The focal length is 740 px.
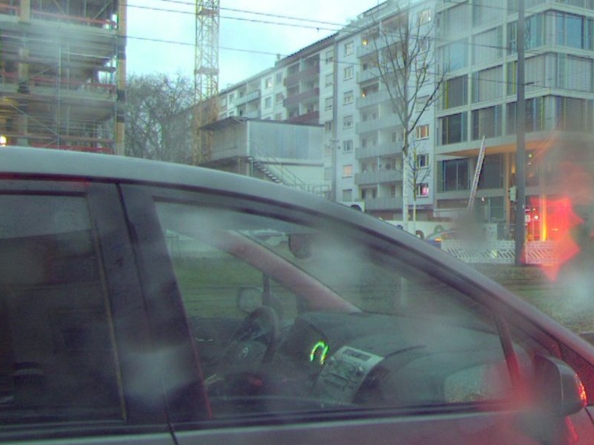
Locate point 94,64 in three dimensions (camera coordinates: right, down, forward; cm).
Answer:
(-1152, -876, 4337)

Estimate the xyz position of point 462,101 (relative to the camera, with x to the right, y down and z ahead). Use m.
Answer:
(14.30, -9.98, 62.72)

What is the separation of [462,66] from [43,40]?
116 feet

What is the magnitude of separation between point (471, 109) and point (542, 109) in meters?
8.61

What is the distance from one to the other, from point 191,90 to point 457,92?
78.1 ft

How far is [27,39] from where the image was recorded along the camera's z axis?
138 ft

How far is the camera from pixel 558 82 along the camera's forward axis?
178 ft

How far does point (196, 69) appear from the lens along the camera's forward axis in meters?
66.4

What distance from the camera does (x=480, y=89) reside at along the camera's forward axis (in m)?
60.6

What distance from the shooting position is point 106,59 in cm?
4305

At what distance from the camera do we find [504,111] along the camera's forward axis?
58.1m

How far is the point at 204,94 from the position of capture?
66.6 metres

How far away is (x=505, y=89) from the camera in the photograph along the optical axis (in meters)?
57.8

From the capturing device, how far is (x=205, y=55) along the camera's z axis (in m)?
66.5

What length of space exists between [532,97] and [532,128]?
2.35m

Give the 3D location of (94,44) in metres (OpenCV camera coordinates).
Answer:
(-12.32, -10.52, 46.38)

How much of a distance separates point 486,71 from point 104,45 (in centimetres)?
3067
